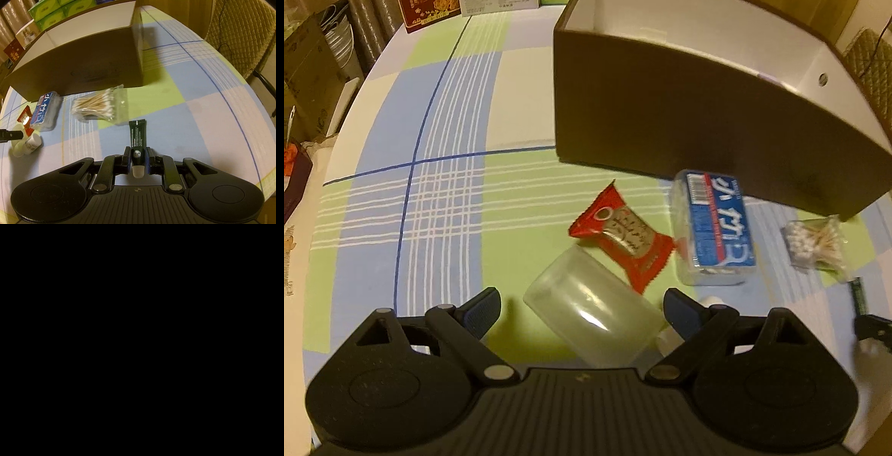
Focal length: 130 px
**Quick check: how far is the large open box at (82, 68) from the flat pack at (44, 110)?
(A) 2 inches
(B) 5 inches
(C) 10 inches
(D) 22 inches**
(B) 5 inches

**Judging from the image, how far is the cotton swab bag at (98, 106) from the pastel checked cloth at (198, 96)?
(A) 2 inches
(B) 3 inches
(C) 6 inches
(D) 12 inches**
(C) 6 inches

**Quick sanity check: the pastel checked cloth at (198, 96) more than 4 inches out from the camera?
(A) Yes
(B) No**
(A) Yes

